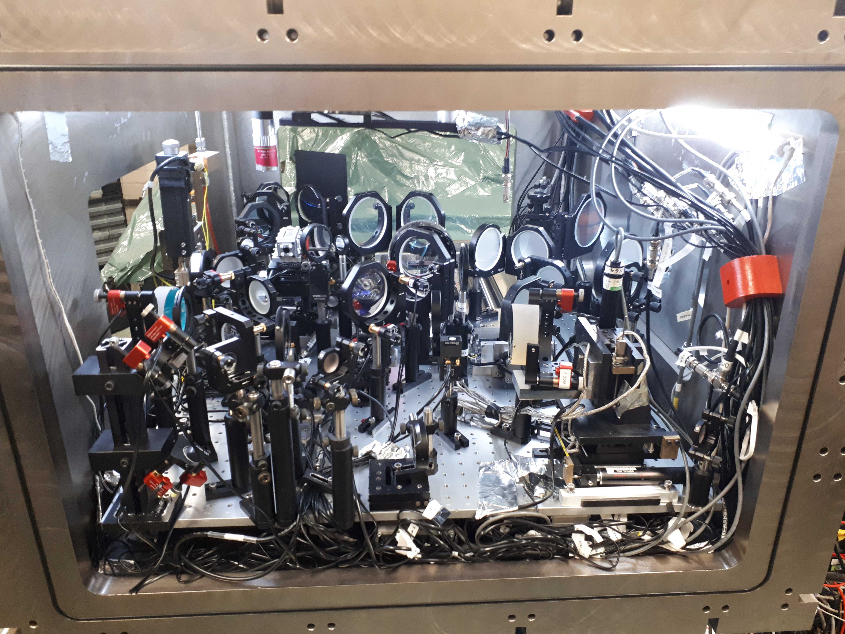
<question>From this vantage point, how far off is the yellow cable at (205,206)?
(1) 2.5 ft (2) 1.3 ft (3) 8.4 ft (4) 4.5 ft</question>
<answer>(4)</answer>
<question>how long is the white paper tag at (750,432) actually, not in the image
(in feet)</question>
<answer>0.2 ft.</answer>
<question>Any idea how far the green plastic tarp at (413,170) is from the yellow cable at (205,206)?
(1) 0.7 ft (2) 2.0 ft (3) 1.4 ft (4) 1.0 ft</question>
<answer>(2)</answer>
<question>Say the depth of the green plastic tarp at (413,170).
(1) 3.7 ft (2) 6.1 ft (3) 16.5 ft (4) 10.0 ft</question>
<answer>(2)</answer>
